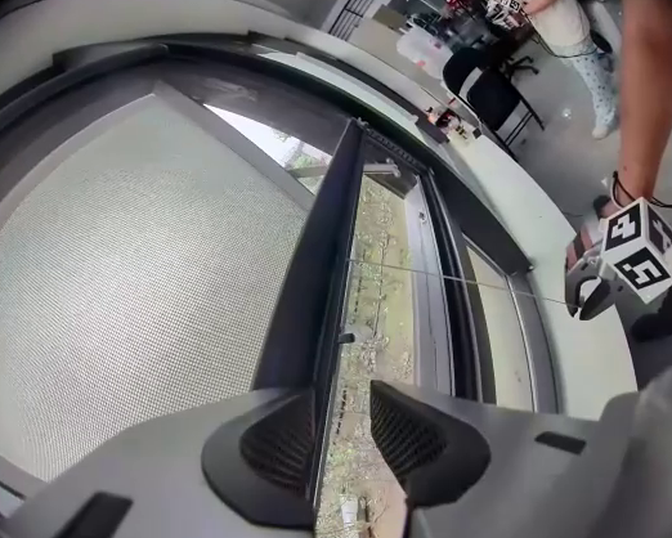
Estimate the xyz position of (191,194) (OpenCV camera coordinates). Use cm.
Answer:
(-30.3, -16.1, 34.9)

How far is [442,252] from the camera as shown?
293 mm

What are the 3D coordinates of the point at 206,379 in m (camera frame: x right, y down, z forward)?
(-0.218, 0.178, 0.260)

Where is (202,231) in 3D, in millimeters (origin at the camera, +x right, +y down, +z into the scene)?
(-264, -80, 347)

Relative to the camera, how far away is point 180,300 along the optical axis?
0.915 ft

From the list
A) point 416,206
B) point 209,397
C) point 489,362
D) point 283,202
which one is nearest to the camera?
point 489,362

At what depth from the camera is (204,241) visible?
1.124ft

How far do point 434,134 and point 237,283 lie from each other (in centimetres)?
216.1

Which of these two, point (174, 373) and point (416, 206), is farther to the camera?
point (416, 206)

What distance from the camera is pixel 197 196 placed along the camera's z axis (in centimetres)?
35.9

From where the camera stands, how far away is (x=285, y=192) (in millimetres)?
555

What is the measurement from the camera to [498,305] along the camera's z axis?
2.015ft

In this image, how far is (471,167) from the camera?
1.179 m

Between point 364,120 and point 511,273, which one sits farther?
point 511,273

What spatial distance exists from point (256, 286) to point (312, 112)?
16.41 inches

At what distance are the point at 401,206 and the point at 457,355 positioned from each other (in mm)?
468

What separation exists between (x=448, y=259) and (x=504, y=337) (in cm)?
58.4

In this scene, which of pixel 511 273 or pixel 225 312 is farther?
pixel 511 273

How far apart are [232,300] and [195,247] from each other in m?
0.124

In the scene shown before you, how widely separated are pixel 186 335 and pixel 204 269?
0.123 metres

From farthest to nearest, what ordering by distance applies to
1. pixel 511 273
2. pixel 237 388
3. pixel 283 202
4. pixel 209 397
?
pixel 511 273
pixel 283 202
pixel 237 388
pixel 209 397

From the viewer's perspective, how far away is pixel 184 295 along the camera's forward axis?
0.286 metres

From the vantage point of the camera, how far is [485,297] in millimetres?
598
